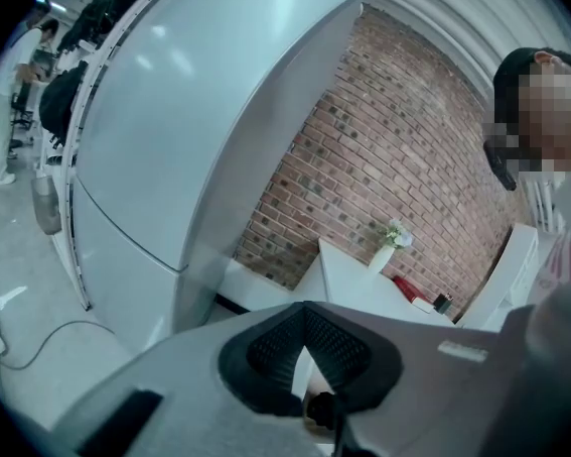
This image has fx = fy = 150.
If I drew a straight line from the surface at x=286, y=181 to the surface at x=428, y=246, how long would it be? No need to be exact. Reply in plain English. It comes to 1037 mm.
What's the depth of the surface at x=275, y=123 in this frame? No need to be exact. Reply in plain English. The depth is 345 mm.
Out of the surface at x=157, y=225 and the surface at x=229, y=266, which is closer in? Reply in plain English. The surface at x=157, y=225 is in front.
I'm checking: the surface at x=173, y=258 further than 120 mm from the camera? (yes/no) Yes.
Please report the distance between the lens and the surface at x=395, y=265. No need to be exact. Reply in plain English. The depth is 839 mm.
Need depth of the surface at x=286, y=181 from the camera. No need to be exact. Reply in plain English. It's about 805 mm away.
